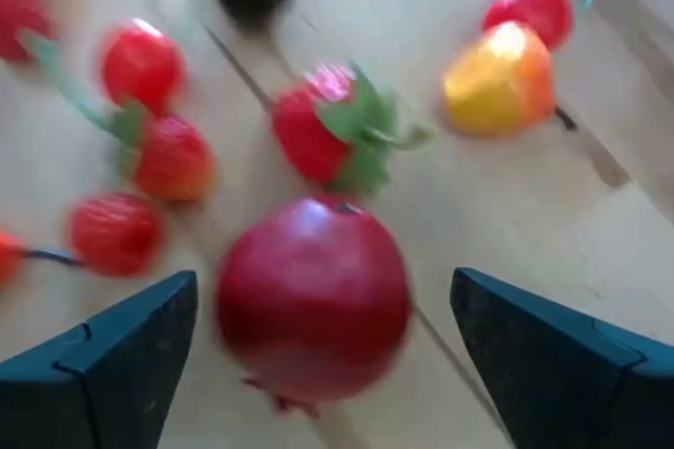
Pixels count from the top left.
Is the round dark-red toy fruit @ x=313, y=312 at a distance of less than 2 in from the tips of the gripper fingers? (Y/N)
Y.
